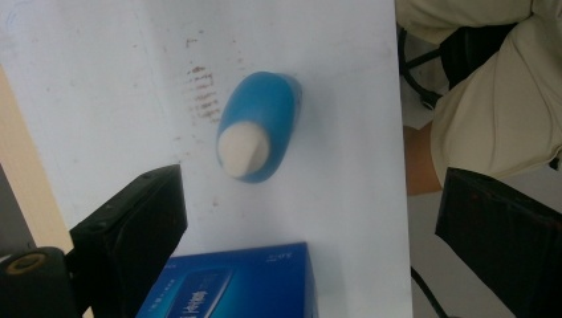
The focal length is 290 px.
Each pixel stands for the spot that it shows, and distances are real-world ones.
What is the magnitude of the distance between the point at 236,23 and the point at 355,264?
0.361 meters

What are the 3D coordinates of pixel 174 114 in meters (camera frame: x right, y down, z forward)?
(-0.138, -0.058, 0.375)

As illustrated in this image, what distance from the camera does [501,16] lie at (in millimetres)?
439

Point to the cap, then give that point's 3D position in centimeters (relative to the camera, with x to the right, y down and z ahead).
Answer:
(243, 150), at (-2.3, -0.6, 18.0)

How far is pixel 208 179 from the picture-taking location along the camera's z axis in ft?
1.295

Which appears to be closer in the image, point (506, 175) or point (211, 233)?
point (211, 233)

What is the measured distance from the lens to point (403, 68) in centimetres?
91.8

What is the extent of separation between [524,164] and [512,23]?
0.231 m

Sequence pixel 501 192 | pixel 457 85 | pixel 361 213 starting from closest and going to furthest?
1. pixel 501 192
2. pixel 361 213
3. pixel 457 85

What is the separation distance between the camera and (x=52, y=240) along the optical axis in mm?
440

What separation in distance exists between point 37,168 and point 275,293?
0.380m

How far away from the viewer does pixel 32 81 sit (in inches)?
14.85

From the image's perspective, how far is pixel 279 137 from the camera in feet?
0.662

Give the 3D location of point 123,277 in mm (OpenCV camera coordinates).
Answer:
(-34, 26, 63)

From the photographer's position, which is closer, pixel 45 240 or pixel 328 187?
pixel 328 187

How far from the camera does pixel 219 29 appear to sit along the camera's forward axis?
0.345 meters

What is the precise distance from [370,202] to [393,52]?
192 millimetres

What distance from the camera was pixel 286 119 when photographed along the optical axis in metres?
0.208
